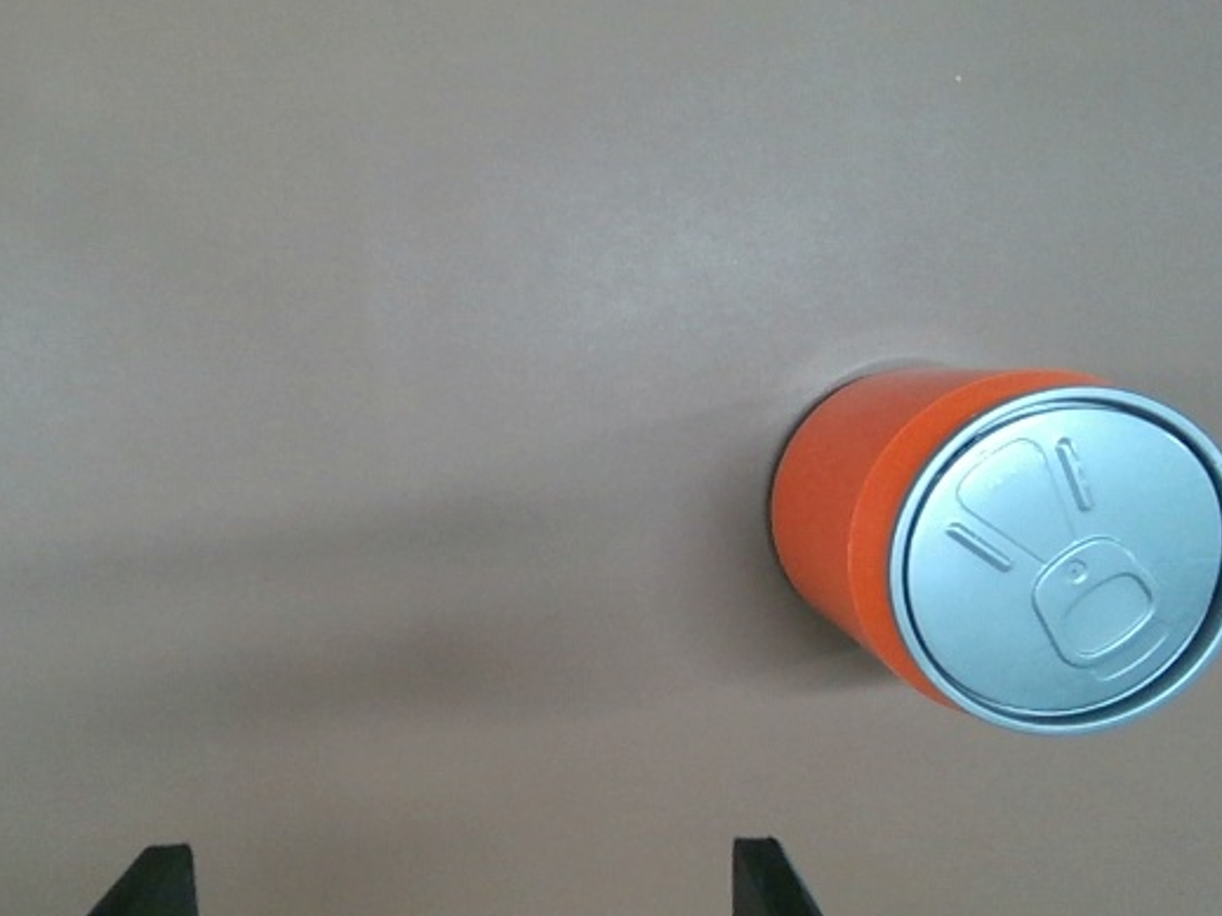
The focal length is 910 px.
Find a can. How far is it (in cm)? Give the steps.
Position in the image: (1030, 535)
Edge pixels: (946, 702), (1072, 372)
Apparent size = √((1072 - 946)² + (702 - 372)²) = 353 px
Real size ≈ 16.4 cm
Distance = focal length × real size / apparent size = 910 × 16.4 / 353 = 42.3 cm
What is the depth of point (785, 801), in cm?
66.6
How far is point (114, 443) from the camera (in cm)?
63.4
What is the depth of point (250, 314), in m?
0.616
